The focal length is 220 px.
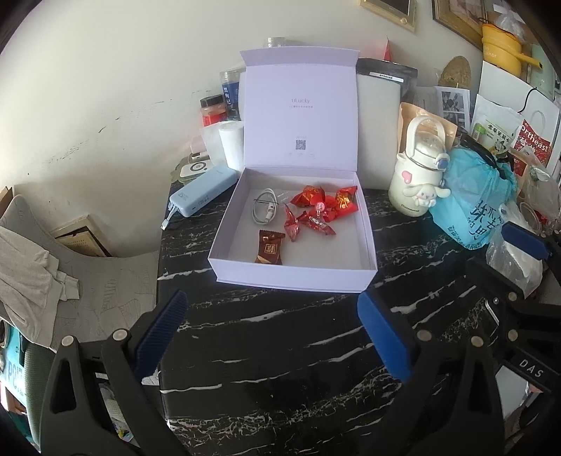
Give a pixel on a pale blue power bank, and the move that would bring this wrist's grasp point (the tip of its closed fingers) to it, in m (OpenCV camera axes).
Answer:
(203,191), offset (-0.144, -0.105, 0.295)

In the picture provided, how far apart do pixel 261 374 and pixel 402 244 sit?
31.0 centimetres

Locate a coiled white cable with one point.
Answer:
(263, 208)

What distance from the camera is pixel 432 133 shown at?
0.937 feet

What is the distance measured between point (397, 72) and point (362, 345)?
52.5cm

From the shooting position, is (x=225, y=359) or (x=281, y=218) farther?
(x=281, y=218)

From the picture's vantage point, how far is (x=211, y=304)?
0.291m

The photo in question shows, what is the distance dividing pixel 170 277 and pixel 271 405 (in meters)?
0.251

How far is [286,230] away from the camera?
0.364 metres

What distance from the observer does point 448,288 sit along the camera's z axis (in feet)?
0.864

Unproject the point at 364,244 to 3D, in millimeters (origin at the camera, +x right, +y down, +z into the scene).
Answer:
(140, 29, 310)

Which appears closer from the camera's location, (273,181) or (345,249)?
(345,249)

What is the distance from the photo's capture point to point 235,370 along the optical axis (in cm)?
22.4

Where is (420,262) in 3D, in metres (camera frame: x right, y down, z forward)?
(0.255, 0.064, 0.307)

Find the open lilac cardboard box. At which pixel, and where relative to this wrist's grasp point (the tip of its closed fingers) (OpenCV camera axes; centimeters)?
[368,241], offset (14.0, -1.1, 16.3)

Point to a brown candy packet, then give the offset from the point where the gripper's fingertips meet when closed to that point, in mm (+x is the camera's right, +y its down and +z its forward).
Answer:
(269, 247), offset (-6, -1, 204)

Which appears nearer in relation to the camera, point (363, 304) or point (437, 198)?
point (363, 304)

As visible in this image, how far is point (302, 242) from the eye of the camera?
13.95 inches

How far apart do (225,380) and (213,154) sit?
0.458m

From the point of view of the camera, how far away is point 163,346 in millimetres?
76

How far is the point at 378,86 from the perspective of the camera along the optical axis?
33.4 cm
